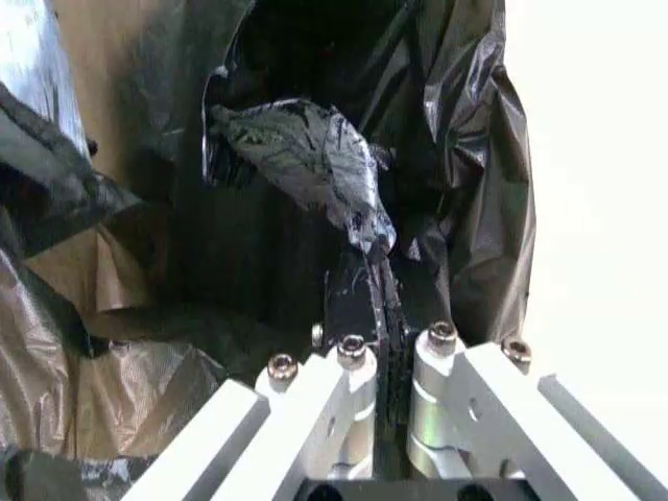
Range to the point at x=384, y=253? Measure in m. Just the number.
0.118
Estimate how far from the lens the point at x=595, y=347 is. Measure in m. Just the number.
0.247
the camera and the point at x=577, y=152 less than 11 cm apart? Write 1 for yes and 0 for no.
0
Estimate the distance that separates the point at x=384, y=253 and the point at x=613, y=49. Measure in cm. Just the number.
19.9
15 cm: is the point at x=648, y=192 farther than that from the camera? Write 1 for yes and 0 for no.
1
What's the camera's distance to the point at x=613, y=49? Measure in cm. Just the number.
20.3
